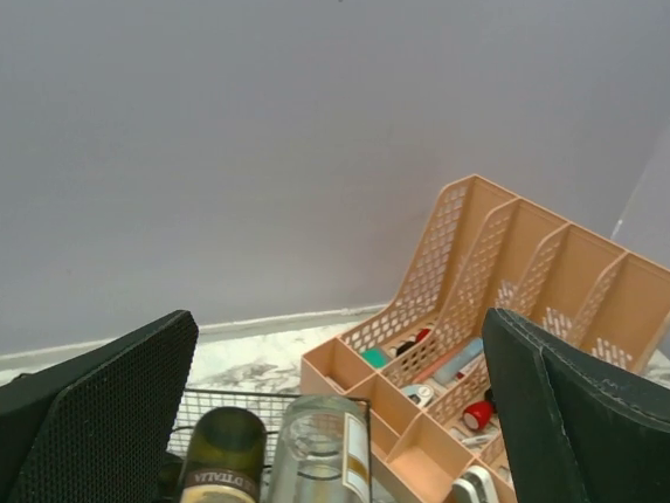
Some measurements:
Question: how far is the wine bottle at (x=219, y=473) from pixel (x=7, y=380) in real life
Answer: approximately 17.7 in

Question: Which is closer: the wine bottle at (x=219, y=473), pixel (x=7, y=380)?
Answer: the wine bottle at (x=219, y=473)

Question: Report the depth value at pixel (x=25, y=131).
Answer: approximately 23.4 in

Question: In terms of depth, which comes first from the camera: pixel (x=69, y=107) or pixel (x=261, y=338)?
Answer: pixel (x=69, y=107)

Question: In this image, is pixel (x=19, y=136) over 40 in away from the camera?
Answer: no

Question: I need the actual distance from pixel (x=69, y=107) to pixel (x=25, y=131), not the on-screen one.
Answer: approximately 2.3 in

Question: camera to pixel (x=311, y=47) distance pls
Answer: approximately 24.6 in

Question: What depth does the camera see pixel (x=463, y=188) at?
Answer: approximately 29.4 in

